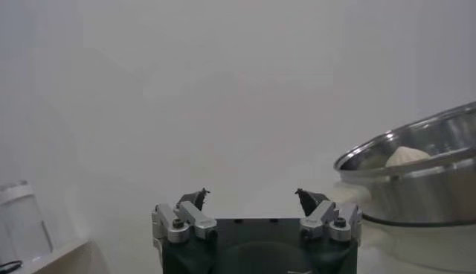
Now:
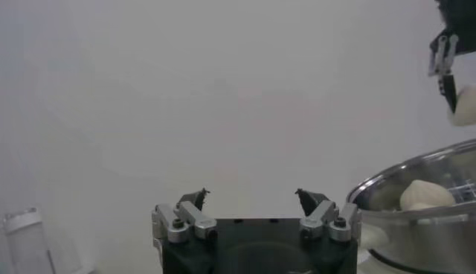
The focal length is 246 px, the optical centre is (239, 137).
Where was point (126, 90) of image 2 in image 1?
[115, 62]
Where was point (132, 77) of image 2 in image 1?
[121, 49]
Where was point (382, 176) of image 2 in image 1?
[369, 145]
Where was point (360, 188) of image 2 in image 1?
[348, 155]
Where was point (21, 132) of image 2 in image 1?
[7, 104]
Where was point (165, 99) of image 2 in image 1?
[156, 71]
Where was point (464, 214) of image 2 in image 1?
[440, 166]
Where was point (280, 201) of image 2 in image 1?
[271, 173]
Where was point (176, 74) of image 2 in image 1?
[167, 45]
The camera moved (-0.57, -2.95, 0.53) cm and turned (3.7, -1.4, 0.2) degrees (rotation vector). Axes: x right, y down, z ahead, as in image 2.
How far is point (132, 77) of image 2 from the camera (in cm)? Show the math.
Same point in image 1: (121, 49)
Lens distortion: small
Without the rotation = (121, 49) rotated by (-3.7, 1.4, -0.2) degrees = (130, 68)
Shift in y = 68 - 77 = -9 px, too small to triangulate
Depth by eye ≈ 66.7 cm
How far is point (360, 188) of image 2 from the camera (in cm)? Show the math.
Same point in image 1: (348, 155)
Lens distortion: small
Without the rotation = (348, 155) rotated by (-3.7, 1.4, -0.2) degrees = (356, 171)
Shift in y = 171 - 188 = -17 px
Pixels from centre = 171 - 137 = 34 px
Depth = (focal length × move down - pixels from centre × move ahead) / shift = (246 × (-2.95) - 34 × 0.53) / (-17) = (-725.7 - 18.02) / (-17) = -743.72 / (-17) = 43.7 cm
